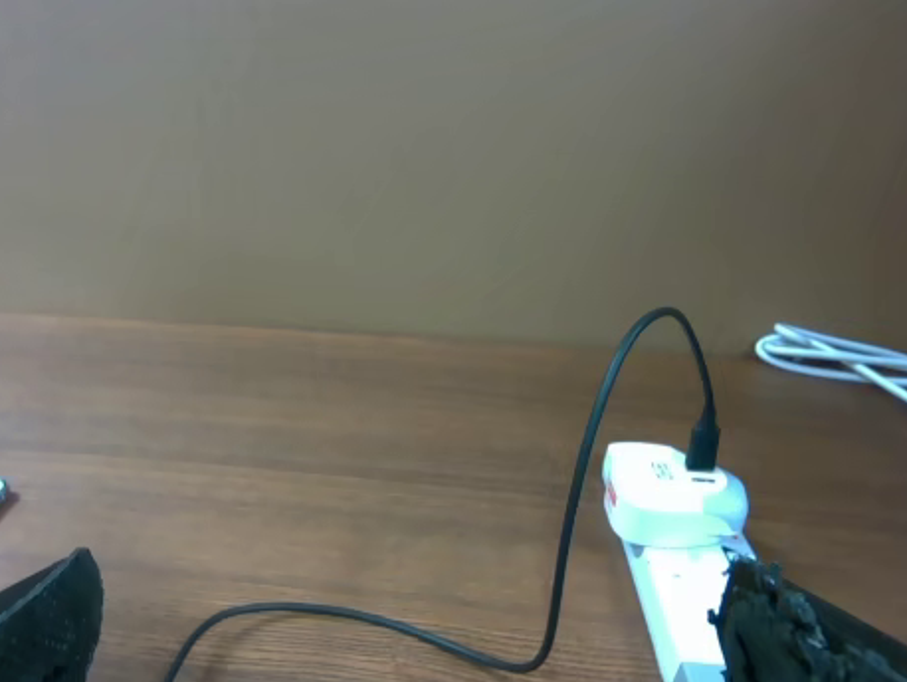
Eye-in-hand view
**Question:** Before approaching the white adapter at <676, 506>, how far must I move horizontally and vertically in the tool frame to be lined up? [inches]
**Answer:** right 5.3 inches and down 5.4 inches

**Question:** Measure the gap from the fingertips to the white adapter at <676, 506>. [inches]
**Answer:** 10.9 inches

